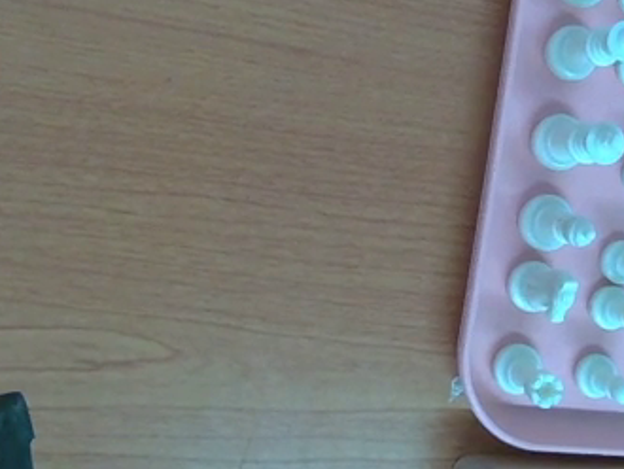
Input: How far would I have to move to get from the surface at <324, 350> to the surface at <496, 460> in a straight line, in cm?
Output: 7.4 cm
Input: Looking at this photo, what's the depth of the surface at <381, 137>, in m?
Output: 0.249 m
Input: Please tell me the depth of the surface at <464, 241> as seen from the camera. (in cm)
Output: 25.9 cm
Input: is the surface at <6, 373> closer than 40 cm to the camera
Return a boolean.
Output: true
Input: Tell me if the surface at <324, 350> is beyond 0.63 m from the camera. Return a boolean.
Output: false
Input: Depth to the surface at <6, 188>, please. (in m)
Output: 0.233 m
